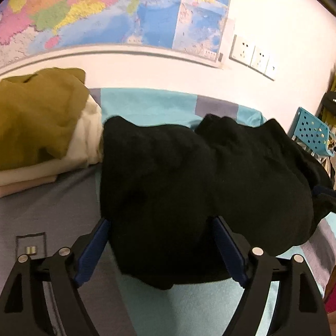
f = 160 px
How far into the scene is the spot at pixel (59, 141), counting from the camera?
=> 12.3 cm
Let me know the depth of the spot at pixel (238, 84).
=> 42.3 cm
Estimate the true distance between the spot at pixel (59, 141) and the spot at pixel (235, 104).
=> 50.5 cm
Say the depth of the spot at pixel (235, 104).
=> 46.5 cm
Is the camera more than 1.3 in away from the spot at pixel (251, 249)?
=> yes
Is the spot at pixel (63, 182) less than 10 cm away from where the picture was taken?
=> no
